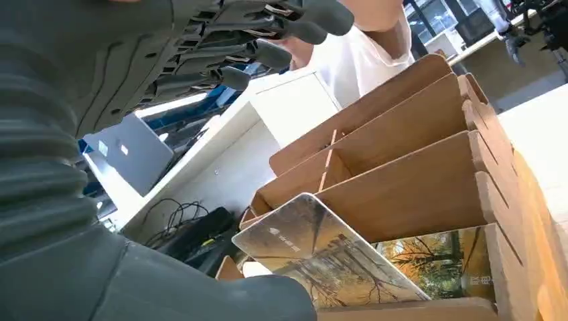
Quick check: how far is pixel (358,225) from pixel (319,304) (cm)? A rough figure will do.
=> That's roughly 7 cm.
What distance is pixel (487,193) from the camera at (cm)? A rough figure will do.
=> Approximately 10 cm.
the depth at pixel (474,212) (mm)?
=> 141 mm, roughly.
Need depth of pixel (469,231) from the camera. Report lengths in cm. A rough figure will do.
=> 14 cm from the camera.
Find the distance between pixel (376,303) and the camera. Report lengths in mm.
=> It's about 105 mm away.
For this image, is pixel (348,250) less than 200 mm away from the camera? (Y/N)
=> Y
